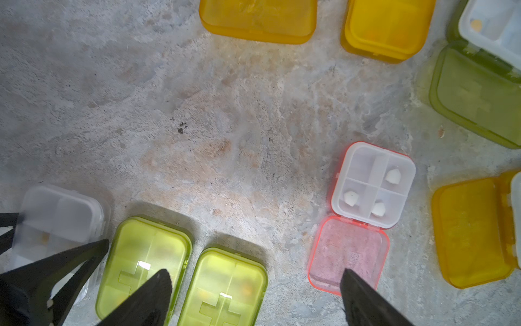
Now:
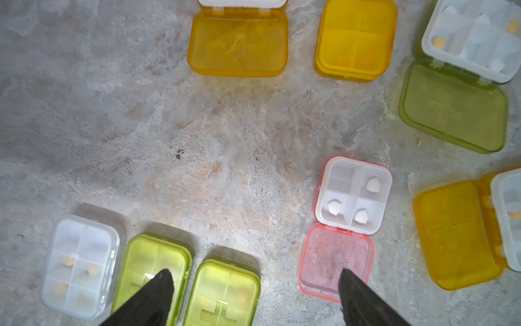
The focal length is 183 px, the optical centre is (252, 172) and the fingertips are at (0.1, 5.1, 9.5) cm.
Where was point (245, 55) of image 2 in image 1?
[265, 18]
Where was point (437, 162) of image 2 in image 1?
[459, 156]
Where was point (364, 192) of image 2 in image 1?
[384, 183]
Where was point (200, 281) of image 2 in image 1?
[201, 271]
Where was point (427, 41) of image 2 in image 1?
[465, 22]
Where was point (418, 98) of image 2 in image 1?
[449, 84]
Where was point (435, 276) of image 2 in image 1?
[446, 274]
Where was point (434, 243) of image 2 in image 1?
[447, 239]
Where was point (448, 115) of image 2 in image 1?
[477, 106]
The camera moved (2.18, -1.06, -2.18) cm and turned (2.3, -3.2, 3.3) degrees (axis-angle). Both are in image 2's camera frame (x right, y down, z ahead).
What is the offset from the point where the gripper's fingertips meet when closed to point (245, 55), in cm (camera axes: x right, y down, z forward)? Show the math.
Same point in image 1: (265, 18)
Lens distortion: small
With the camera's turn undone = (265, 18) rotated by (-2.3, 3.2, -3.3) degrees = (266, 29)
Parallax in y = 29 - 55 = -26 px
Pixels from centre = 29 - 172 = -143 px
Depth = (focal length * move down - pixels from centre * move ahead) / parallax = (183 * (-1.06) - (-143) * (-2.18)) / (-26) = (-193.98 - 311.74) / (-26) = -505.72 / (-26) = 19.5 cm
Right of the camera: about -0.7 cm
Down from the camera: about -11.6 cm
From the fingertips = (right, down, depth) - fingertips = (-0.7, -11.6, 19.5) - (0.1, 5.1, 9.5) = (-0.8, -16.7, 10.0) cm
Is that point where the fingertips would close? no
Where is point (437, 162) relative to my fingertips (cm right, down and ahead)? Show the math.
Same point in image 1: (459, 156)
Lens distortion: small
With the camera's turn undone = (459, 156) rotated by (-2.3, 3.2, -3.3) degrees = (482, 150)
Parallax in x = 482 - 437 = 45 px
Pixels from centre = 482 - 252 = 230 px
Depth = (focal length * move right - pixels from centre * move ahead) / parallax = (183 * 2.18 - 230 * (-2.18)) / 45 = (398.94 - (-501.4)) / 45 = 900.34 / 45 = 20.0 cm
Right of the camera = (x - centre x) * depth / focal length = (437 - 252) * 20.0 / 183 = 20.2 cm
Down from the camera = (y - centre y) * depth / focal length = (162 - 172) * 20.0 / 183 = -1.1 cm
From the fingertips = (right, down, depth) - fingertips = (20.2, -1.1, 20.0) - (0.1, 5.1, 9.5) = (20.1, -6.2, 10.5) cm
Is that point where the fingertips would close? no
